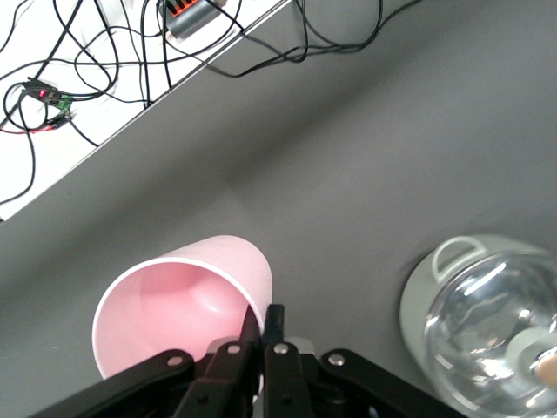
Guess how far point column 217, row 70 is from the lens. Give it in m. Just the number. 0.567
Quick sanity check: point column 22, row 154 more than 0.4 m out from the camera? yes
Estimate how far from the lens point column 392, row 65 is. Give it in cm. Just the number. 54.0
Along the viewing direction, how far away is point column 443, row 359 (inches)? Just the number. 19.1
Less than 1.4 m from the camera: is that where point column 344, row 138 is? yes
